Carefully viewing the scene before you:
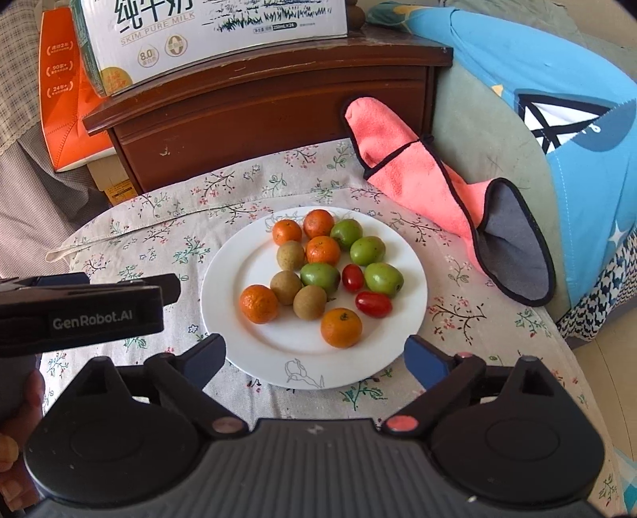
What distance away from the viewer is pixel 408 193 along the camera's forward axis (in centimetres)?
34.8

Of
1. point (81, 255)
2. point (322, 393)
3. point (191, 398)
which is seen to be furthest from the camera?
point (81, 255)

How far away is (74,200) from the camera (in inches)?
17.53

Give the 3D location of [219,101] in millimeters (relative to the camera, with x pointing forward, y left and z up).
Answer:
(310, 117, 206)

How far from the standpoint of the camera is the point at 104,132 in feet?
1.192

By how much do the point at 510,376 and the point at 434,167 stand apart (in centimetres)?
31.3

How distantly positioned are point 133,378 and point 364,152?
1.195 ft

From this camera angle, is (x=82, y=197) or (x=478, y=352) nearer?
(x=478, y=352)

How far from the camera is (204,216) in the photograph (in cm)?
36.7

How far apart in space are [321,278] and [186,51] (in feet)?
1.114

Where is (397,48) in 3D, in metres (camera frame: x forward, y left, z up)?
(0.279, -0.102, 0.269)

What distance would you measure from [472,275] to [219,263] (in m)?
0.258

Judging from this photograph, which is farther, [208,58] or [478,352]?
[208,58]

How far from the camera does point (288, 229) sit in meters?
0.292

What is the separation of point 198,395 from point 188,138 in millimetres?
366

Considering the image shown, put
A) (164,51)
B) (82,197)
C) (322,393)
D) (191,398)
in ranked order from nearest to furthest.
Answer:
(191,398) → (322,393) → (164,51) → (82,197)

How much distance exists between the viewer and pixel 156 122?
31.0cm

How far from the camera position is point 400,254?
28.1 cm

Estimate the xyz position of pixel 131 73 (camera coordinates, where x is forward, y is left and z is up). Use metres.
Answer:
(0.281, 0.249, 0.264)

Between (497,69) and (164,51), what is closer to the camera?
(497,69)

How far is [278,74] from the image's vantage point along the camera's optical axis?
289 mm

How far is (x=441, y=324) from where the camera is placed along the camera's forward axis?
0.239 meters

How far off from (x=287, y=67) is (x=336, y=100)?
84 mm
